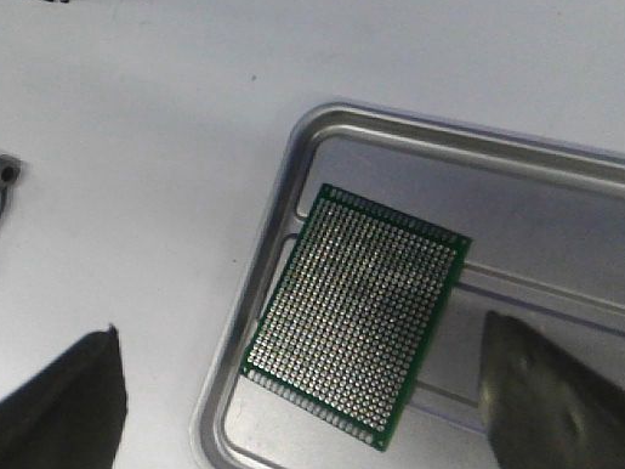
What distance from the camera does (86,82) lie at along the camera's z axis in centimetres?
28.3

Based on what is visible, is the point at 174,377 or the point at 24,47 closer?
the point at 174,377

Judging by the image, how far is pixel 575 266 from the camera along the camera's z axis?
0.691 feet

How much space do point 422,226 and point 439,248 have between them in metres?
0.010

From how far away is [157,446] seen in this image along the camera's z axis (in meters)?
0.236

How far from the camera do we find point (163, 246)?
0.254 m

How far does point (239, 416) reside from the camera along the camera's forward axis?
0.748 feet

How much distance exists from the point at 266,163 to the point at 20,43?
0.155 metres

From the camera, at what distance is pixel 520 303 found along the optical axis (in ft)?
0.697

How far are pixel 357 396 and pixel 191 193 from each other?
0.109 metres

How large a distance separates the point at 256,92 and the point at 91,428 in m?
0.186

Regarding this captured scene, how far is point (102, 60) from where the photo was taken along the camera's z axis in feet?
0.930

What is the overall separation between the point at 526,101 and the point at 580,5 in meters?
0.044

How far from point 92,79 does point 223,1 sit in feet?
0.241

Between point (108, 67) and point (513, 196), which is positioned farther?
point (108, 67)

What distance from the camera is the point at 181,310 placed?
9.68 inches

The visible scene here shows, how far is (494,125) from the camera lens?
0.230 meters

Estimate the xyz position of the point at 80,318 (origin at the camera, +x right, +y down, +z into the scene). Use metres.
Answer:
(-0.099, 0.036, 0.256)

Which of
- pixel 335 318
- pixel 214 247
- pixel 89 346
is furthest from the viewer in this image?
pixel 214 247

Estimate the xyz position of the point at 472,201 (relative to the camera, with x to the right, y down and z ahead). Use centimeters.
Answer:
(5.9, -1.2, 22.3)

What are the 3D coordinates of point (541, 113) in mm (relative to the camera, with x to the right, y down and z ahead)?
(86, -45, 227)

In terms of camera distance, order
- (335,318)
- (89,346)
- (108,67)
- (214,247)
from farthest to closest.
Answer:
(108,67)
(214,247)
(335,318)
(89,346)

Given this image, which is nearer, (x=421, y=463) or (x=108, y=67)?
(x=421, y=463)
